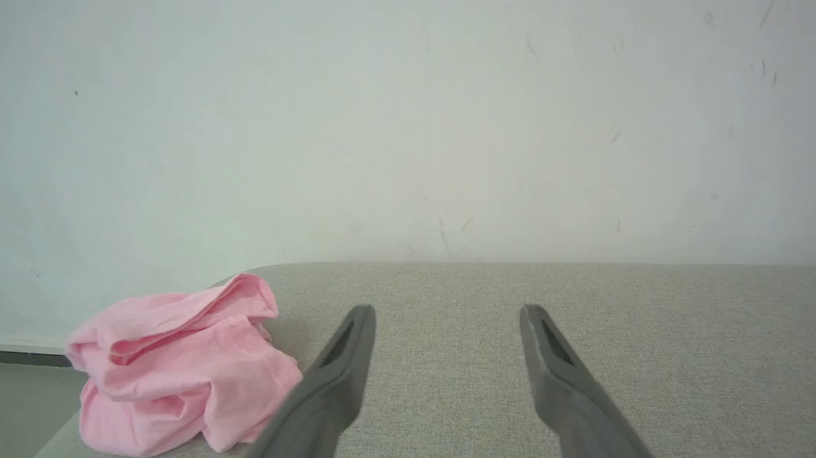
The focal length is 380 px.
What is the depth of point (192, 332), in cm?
25.7
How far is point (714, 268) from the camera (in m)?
0.439
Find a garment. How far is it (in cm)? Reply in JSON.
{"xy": [192, 376], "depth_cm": 21.5}
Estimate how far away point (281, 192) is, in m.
0.585
